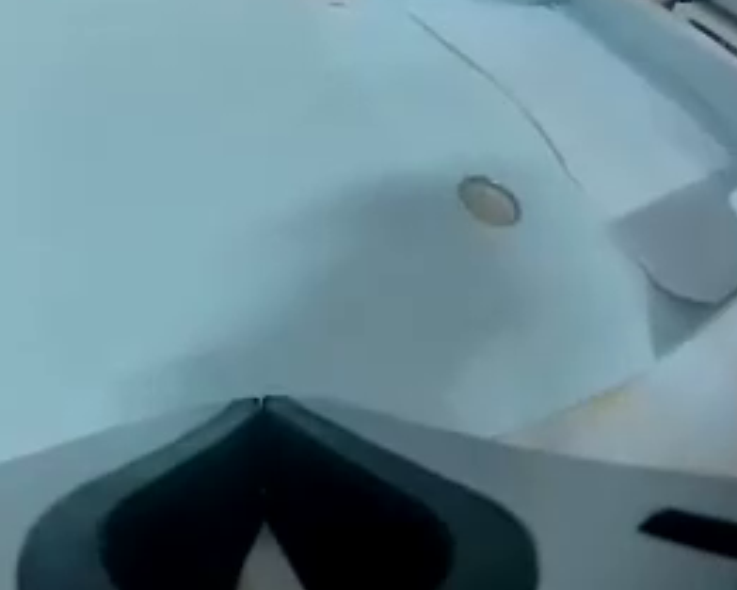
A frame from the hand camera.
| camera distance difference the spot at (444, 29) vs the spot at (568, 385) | 12.4 centimetres |
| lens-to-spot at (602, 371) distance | 15.6 centimetres |
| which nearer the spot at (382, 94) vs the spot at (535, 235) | The spot at (535, 235) |
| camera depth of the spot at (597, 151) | 23.1 centimetres |
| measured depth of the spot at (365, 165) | 18.5 centimetres |
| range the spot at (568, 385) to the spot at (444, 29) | 25.0 centimetres |
